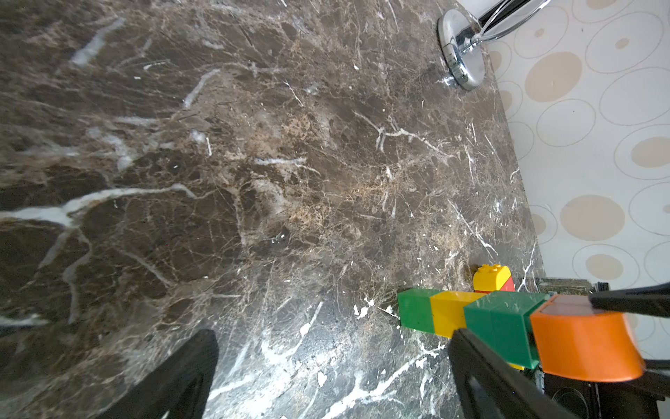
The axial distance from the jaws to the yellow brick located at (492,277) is 198 millimeters.
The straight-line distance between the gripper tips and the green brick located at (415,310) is 167 millimeters.
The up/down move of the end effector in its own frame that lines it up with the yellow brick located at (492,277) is 146 millimeters down.
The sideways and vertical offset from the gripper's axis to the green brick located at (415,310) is 84 millimeters right and 102 millimeters down.
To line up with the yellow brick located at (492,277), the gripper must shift right.
